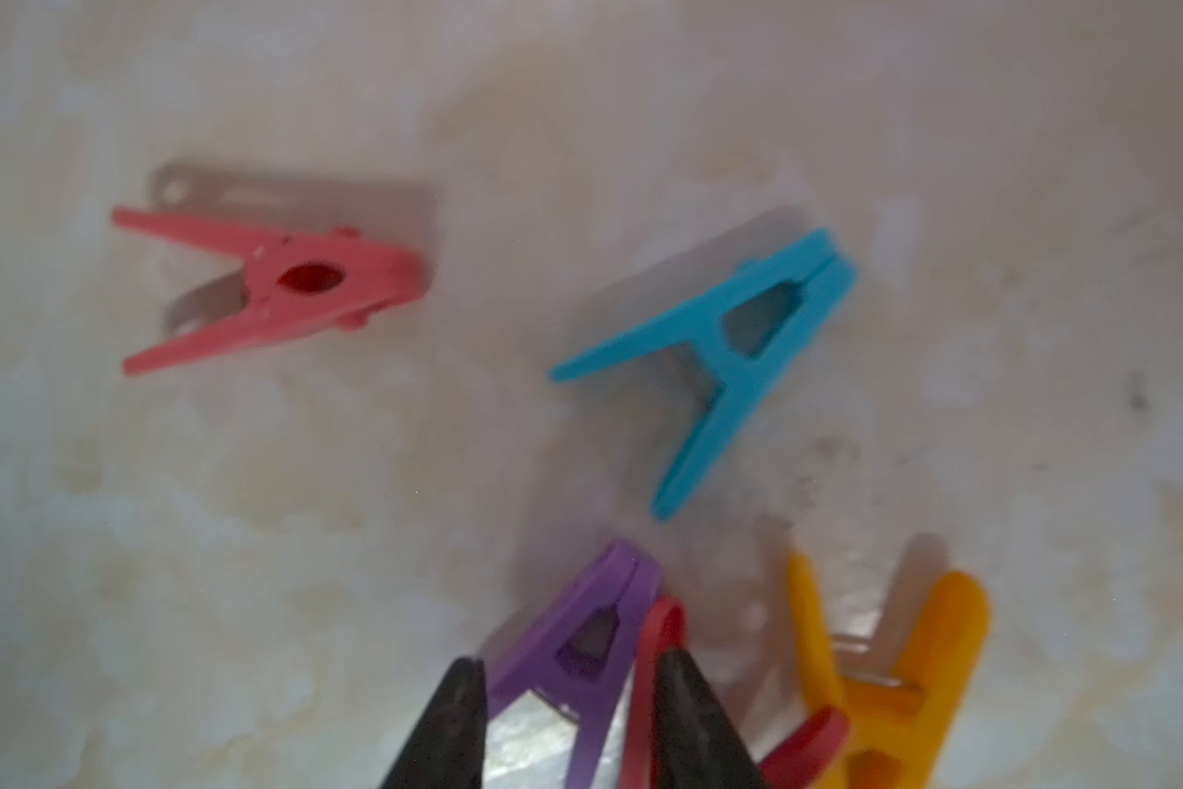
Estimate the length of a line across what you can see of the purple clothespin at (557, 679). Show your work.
Real size: about 2.4 cm
Endpoints: (497, 658), (618, 701)
Apparent size = sqrt((618 - 497)^2 + (701 - 658)^2) = 128 px
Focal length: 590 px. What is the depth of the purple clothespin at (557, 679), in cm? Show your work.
Distance = focal length * real size / apparent size = 590 * 2.4 / 128 = 11.1 cm
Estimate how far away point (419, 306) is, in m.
0.11
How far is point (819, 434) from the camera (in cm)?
10.4
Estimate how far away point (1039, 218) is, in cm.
9.7
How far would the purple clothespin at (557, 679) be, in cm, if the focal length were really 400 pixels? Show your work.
Distance = focal length * real size / apparent size = 400 * 2.4 / 128 = 7.5 cm
